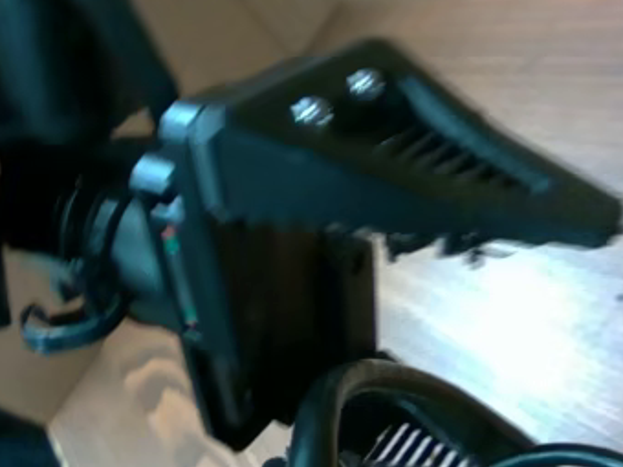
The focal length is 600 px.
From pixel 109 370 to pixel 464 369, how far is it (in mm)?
556

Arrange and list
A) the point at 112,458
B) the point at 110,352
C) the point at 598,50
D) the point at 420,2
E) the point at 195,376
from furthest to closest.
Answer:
the point at 110,352, the point at 420,2, the point at 112,458, the point at 598,50, the point at 195,376

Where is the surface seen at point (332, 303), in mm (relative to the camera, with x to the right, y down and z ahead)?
(7, 23, 192)

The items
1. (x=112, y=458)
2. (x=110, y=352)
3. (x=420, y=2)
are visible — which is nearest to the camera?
(x=112, y=458)

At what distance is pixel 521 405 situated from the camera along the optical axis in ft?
1.421

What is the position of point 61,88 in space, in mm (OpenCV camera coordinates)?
(-76, -44, 182)

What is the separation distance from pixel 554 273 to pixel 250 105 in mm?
410

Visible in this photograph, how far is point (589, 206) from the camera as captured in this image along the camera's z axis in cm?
11.4

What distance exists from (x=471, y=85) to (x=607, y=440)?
0.401 meters

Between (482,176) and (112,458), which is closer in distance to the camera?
(482,176)

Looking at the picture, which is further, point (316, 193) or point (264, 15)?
point (264, 15)

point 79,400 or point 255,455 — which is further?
point 79,400

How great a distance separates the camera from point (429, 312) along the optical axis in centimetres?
53.1

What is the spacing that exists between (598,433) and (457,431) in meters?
0.265

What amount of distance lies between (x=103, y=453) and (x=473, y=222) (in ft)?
2.480

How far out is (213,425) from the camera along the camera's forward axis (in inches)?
7.29

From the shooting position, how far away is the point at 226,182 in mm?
122

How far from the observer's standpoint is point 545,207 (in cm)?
11.3

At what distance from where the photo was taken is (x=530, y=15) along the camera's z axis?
2.134 feet

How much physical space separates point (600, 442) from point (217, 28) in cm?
72.6

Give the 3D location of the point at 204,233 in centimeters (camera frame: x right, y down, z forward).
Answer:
(-2.4, 0.0, 13.3)

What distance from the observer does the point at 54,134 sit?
7.44 inches

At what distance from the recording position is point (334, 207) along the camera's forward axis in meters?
0.118
